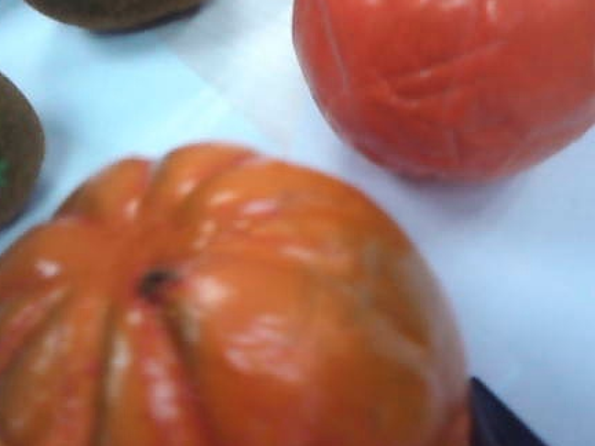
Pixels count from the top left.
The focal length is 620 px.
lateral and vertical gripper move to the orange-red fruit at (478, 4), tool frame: 4.2 cm right; 4.7 cm up.
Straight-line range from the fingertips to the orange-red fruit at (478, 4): 7.4 cm.
